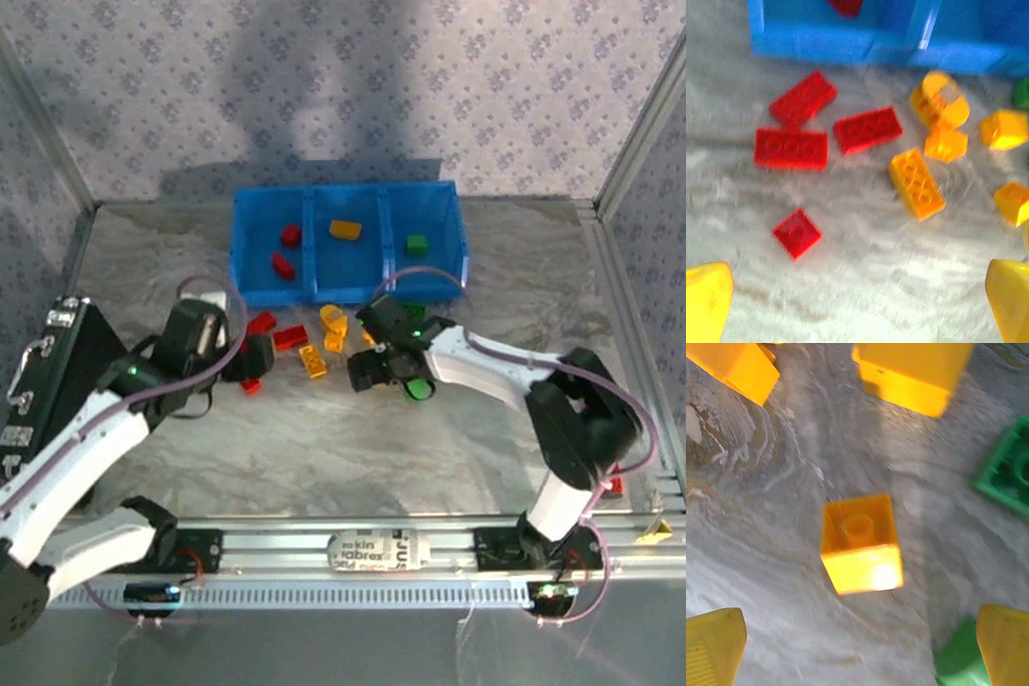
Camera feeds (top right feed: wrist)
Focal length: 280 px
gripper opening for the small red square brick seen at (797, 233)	3.0 centimetres.
